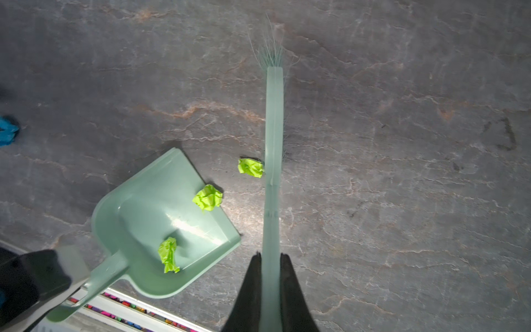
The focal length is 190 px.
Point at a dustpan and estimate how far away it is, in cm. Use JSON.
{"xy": [148, 210], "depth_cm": 24.8}
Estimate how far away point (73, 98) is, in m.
0.234
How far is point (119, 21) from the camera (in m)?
0.220
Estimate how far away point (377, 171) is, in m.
0.241
